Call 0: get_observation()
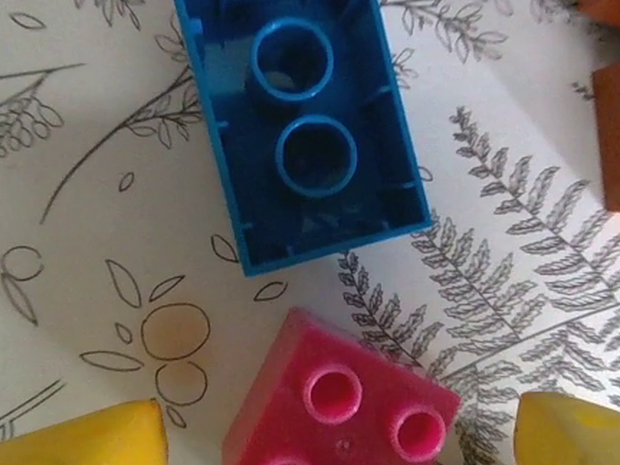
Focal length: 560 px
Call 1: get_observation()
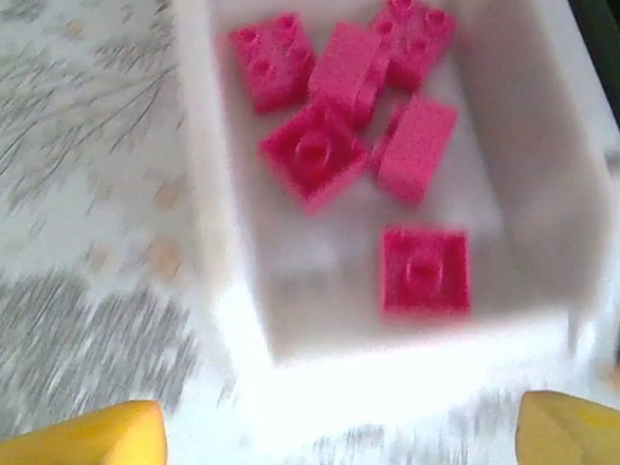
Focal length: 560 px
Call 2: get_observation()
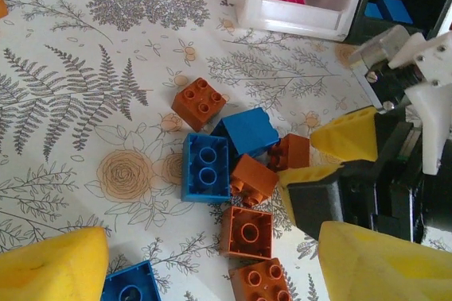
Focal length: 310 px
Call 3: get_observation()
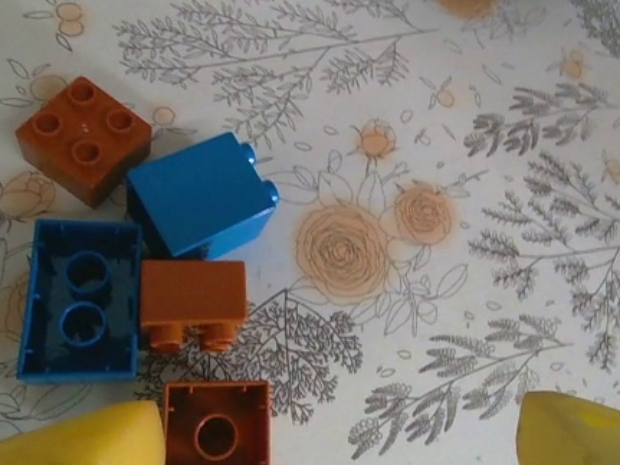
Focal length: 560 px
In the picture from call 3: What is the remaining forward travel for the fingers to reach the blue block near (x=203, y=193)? Roughly 9.8 cm.
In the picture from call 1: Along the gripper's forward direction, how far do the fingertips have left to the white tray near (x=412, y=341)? Roughly 7.2 cm.
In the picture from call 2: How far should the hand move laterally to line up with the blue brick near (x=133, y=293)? Left 4.5 cm.
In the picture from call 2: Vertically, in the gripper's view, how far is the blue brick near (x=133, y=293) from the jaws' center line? Down 9.5 cm.
